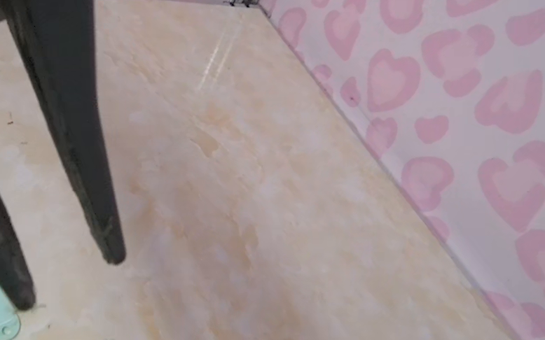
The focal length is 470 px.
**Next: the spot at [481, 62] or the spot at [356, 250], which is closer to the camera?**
spot at [356, 250]

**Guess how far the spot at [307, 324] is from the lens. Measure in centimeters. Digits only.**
41.6

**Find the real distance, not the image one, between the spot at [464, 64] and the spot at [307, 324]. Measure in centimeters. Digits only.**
33.1

